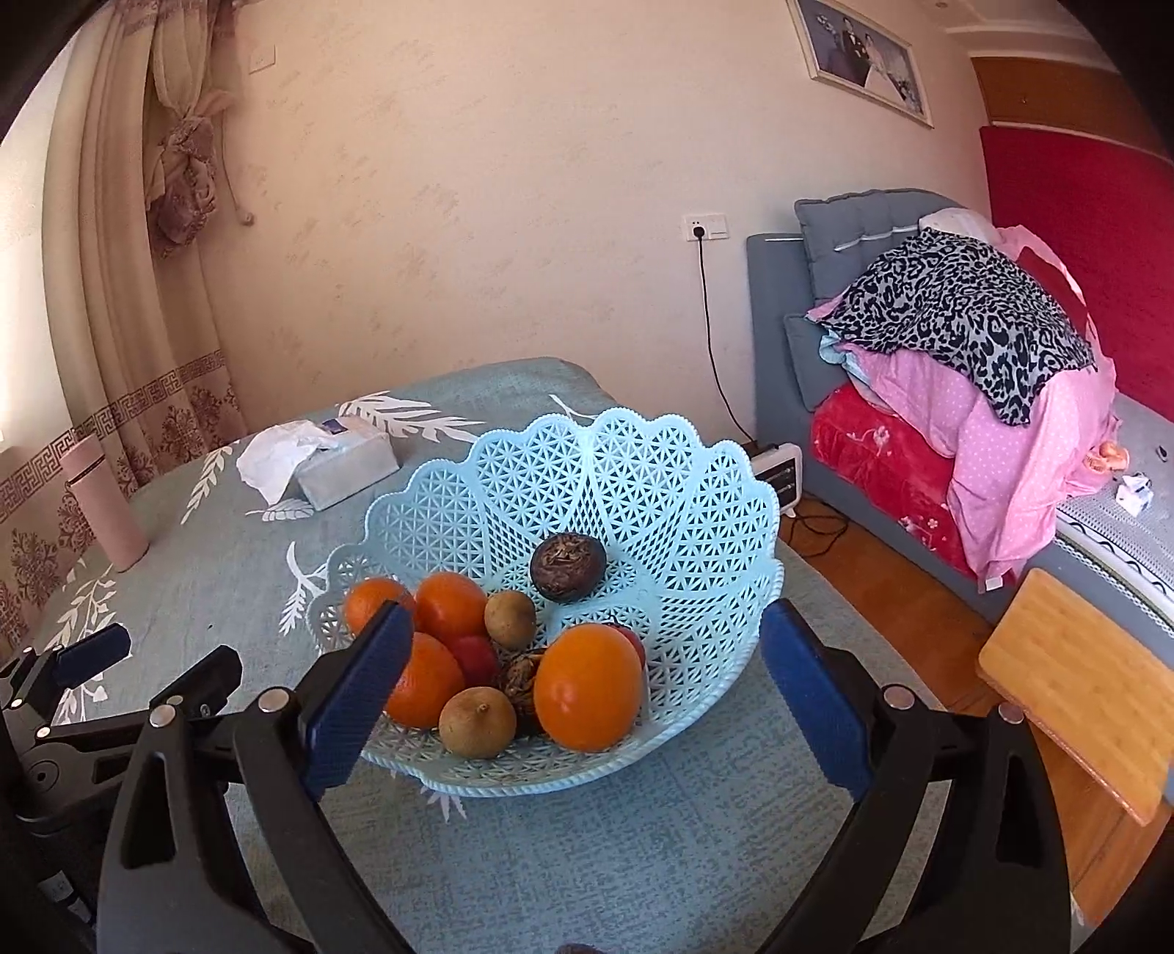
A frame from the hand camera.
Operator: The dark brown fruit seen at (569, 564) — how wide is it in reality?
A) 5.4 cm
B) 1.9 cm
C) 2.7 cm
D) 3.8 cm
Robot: D) 3.8 cm
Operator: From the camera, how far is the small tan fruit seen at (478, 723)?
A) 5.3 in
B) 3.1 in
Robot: A) 5.3 in
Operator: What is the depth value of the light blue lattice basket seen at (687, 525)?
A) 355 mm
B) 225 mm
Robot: B) 225 mm
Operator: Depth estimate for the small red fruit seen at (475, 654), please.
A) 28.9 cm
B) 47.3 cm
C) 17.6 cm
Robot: C) 17.6 cm
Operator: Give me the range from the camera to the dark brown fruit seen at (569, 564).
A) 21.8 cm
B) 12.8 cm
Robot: A) 21.8 cm
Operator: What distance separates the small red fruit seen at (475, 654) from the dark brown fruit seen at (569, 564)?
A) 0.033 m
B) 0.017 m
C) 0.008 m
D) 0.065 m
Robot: D) 0.065 m
